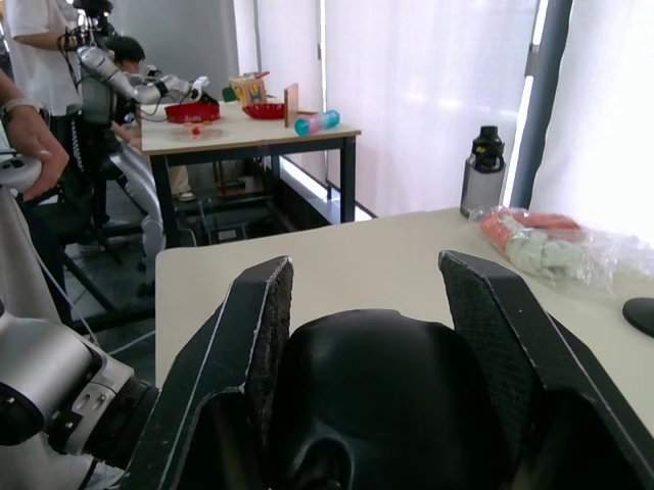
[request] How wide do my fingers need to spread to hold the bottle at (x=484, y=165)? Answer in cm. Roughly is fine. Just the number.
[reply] 8
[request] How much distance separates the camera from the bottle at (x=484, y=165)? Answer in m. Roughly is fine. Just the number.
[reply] 0.88
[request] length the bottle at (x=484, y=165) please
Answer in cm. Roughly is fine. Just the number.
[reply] 18
